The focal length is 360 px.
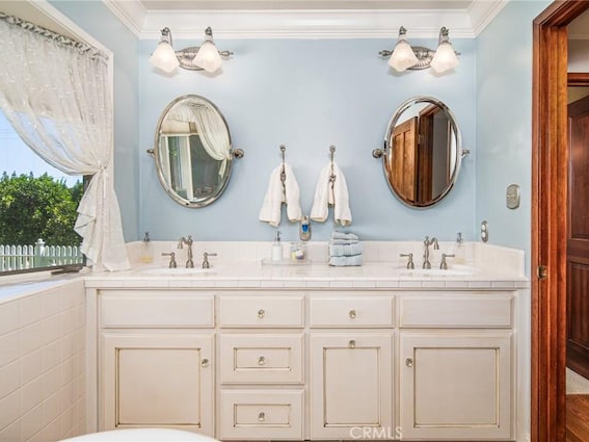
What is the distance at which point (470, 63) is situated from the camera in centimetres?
227

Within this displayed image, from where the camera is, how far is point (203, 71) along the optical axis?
232 centimetres

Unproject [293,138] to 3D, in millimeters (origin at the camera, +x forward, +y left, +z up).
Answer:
(2312, 5, 525)

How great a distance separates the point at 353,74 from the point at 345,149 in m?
0.48

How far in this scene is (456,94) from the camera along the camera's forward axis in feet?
7.50

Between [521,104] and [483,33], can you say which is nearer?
[521,104]

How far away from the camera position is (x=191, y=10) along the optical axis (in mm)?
2265

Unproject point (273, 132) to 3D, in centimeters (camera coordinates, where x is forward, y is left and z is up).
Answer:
(232, 13, 57)

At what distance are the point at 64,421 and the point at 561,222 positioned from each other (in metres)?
2.37

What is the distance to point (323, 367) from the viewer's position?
174 cm

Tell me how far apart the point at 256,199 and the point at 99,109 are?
977 millimetres

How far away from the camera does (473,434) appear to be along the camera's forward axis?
5.65ft

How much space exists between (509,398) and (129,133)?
253cm

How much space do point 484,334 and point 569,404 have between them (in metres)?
1.07

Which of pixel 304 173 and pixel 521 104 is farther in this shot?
pixel 304 173

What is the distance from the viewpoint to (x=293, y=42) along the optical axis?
7.53 ft

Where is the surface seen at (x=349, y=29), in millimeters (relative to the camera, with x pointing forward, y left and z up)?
(2254, -347, 1199)

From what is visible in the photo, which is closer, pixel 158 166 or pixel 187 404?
pixel 187 404

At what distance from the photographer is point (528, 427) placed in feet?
5.47

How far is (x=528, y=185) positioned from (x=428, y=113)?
821mm

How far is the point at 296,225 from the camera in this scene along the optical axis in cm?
234
